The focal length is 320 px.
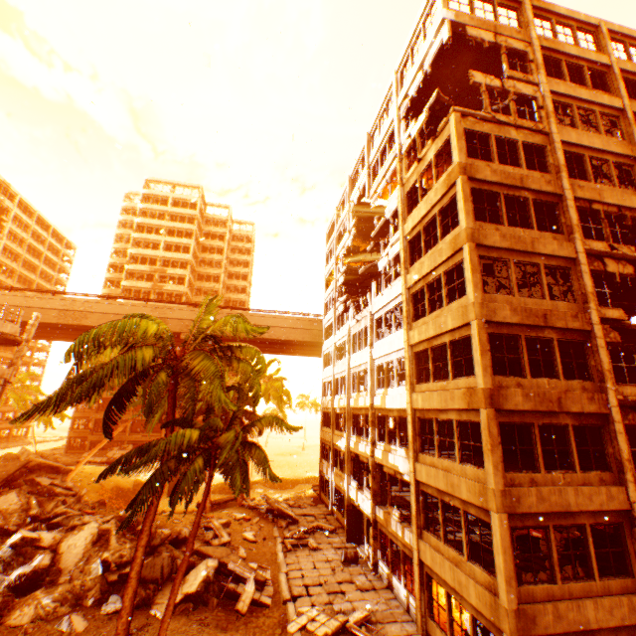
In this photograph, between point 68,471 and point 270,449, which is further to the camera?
point 270,449

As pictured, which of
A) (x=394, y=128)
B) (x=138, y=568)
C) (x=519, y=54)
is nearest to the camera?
(x=138, y=568)

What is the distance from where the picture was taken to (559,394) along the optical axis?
1102 cm

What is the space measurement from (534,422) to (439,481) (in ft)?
13.6

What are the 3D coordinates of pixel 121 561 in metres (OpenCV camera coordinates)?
(-8.90, 11.06, 14.41)

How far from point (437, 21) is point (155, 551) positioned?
2976cm

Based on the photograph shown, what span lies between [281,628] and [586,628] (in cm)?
1055

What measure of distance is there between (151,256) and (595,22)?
58171 millimetres

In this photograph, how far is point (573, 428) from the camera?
2214 cm

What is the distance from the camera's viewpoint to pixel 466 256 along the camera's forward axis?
1193cm

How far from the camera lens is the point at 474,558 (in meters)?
12.1

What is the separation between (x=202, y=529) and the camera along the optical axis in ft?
67.5

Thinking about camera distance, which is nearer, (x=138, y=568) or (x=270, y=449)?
(x=138, y=568)

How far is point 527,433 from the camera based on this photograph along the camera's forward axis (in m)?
20.7

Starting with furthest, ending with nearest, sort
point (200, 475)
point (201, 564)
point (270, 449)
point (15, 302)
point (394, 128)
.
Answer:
point (270, 449) > point (15, 302) > point (394, 128) > point (201, 564) > point (200, 475)

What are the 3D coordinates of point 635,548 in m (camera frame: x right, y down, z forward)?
(10.11, 7.32, 10.12)

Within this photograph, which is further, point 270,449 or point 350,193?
point 270,449

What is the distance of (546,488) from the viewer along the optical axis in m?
10.0

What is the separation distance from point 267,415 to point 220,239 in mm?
62572

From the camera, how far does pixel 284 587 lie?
15.3 meters

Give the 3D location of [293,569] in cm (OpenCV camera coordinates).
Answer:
(-133, 1373, 1733)

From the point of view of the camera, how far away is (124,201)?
2432 inches

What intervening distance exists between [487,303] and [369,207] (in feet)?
69.4
